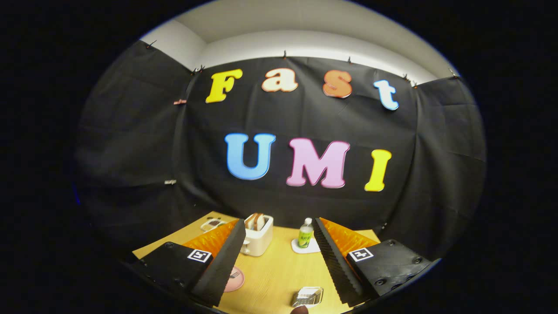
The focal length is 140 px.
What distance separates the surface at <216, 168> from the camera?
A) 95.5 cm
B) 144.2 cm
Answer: A) 95.5 cm
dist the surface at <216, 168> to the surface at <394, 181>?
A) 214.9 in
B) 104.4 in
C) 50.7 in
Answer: C) 50.7 in
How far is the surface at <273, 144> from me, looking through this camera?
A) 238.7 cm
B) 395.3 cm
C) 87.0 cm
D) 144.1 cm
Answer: C) 87.0 cm
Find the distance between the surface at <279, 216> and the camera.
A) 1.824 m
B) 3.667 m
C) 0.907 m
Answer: C) 0.907 m
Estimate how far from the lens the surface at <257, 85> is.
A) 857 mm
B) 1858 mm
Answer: A) 857 mm
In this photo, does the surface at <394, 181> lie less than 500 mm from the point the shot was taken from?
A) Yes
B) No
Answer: B) No
